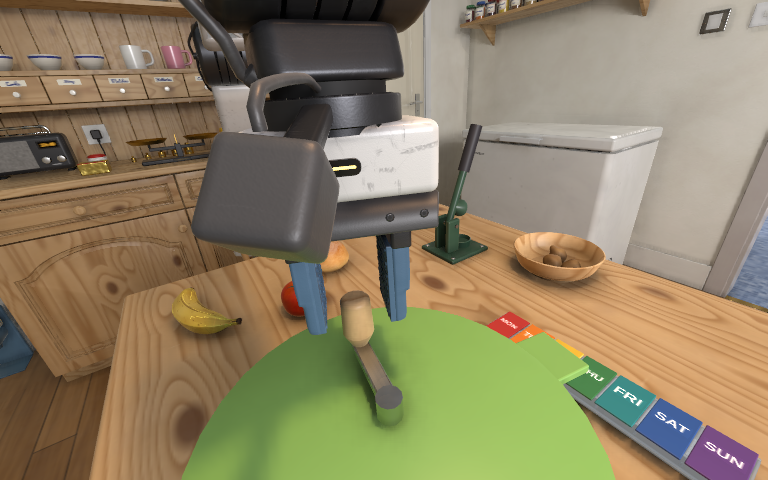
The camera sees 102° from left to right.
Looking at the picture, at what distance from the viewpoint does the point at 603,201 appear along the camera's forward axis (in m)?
1.477

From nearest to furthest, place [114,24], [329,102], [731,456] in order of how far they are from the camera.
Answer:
[329,102]
[731,456]
[114,24]

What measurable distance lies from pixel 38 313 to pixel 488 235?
1.711 m

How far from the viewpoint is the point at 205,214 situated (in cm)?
6.1

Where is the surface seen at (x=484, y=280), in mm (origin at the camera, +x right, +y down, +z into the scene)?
(186, 75, 577)

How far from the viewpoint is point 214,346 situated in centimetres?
46.2

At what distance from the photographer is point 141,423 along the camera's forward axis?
1.166 feet

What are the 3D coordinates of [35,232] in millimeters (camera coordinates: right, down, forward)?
(-1285, -28, 1151)

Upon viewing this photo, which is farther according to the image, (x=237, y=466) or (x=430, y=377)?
(x=430, y=377)

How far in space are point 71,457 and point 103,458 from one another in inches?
48.73

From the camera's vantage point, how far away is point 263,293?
58.4cm

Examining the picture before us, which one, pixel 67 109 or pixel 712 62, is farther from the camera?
pixel 712 62

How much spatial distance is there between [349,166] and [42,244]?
1.633m

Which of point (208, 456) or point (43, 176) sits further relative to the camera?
point (43, 176)

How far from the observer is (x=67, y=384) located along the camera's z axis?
139.3 cm

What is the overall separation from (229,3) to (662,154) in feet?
7.482

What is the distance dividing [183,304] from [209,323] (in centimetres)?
6.9

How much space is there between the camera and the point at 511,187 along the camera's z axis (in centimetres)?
184.8

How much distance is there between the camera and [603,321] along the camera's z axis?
0.460m

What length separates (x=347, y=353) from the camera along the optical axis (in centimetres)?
23.1

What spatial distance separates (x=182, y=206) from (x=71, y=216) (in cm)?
36.1

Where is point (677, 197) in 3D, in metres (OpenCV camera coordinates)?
(1.605, -0.232, 1.707)

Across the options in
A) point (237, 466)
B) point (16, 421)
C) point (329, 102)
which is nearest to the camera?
point (329, 102)
